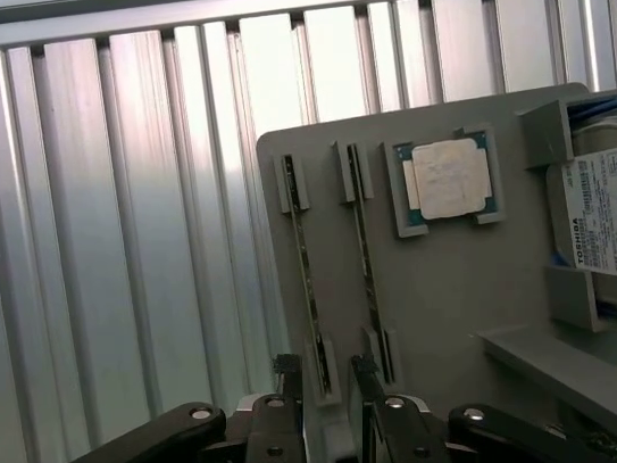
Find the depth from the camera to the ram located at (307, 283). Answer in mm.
~265 millimeters.
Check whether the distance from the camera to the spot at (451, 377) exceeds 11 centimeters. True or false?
True.
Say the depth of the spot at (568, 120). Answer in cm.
~23.9 centimeters.
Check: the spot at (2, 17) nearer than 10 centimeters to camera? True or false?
False.
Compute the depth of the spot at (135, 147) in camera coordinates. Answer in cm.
~27.2 centimeters.
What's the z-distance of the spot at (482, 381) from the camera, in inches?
~10.9 inches.
